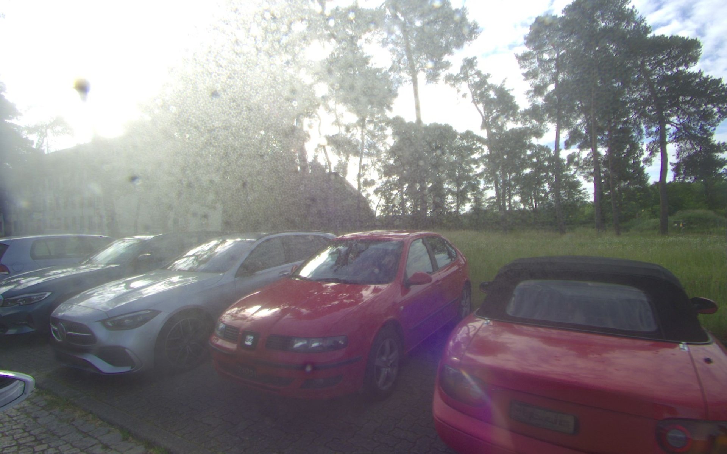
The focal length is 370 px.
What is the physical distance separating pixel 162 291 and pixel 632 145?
48.5m

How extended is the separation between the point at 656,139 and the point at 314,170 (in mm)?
35371

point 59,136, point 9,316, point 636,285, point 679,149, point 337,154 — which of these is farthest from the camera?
point 679,149

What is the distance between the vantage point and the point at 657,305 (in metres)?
3.18

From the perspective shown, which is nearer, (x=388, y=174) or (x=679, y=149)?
(x=679, y=149)

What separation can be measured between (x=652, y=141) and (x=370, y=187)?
34.1 metres

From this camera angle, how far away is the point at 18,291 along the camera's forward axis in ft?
17.0

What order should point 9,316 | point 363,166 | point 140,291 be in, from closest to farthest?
point 140,291 → point 9,316 → point 363,166

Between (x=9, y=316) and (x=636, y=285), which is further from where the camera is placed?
(x=9, y=316)

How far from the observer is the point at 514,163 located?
53.0 metres

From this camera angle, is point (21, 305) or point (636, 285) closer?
point (636, 285)

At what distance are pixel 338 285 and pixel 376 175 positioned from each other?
5580 cm

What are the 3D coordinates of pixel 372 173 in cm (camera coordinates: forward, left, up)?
(5842, -131, 912)

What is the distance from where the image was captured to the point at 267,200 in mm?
27532

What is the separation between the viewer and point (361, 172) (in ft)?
176

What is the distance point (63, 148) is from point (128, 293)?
89.1 feet

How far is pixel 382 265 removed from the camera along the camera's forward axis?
19.7 feet

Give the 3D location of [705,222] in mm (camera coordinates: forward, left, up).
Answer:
(51570, -47347, 1498)

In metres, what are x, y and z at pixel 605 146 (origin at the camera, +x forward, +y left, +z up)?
(46.39, -30.10, 10.54)

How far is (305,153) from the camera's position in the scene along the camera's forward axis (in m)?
13.2

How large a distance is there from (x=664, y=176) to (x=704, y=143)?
4.10 metres

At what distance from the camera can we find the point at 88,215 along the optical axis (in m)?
60.7

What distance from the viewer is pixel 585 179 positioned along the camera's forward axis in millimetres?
49197
